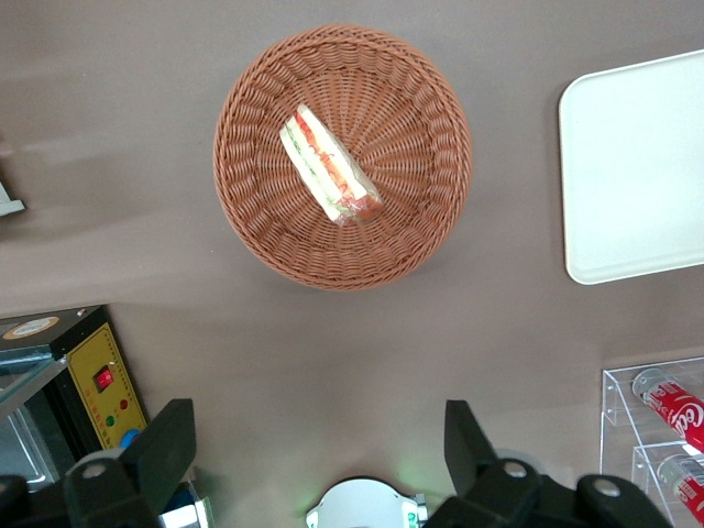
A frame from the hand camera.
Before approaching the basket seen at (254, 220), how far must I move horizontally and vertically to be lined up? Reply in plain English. Go 109 millimetres to the left and 52 millimetres up.
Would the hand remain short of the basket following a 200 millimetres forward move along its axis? Yes.
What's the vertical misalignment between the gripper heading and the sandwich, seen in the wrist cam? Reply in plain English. Shift 111 millimetres up to line up.
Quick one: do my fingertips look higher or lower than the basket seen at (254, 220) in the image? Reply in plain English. The fingertips are lower in the image.
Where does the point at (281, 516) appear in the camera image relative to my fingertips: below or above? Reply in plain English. The point at (281, 516) appears below the fingertips in the camera image.
